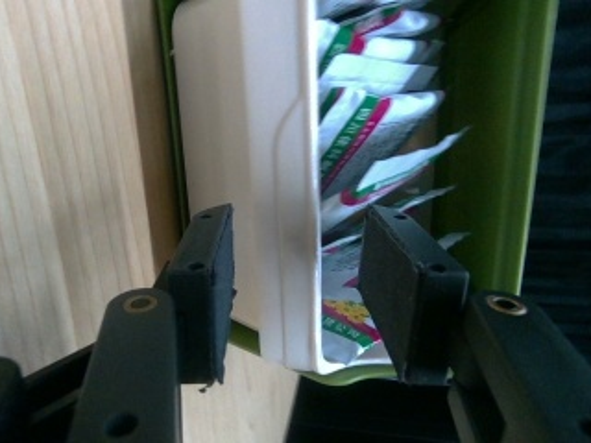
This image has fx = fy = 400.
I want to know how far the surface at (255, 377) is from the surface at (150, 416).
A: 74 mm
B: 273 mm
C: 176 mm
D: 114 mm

B

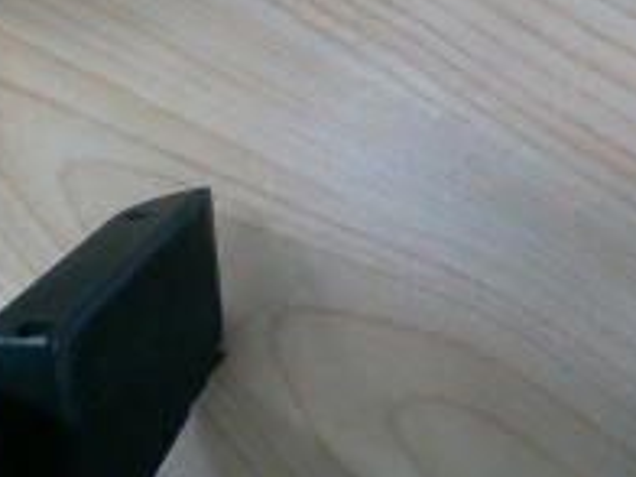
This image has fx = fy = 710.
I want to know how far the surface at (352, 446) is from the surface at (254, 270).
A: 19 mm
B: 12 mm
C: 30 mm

C

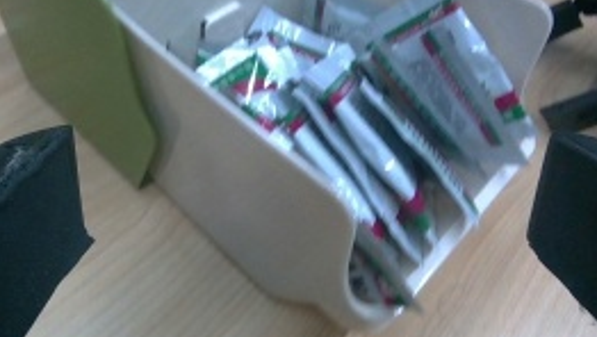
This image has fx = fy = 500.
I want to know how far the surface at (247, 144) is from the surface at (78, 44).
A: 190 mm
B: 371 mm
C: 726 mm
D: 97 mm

D

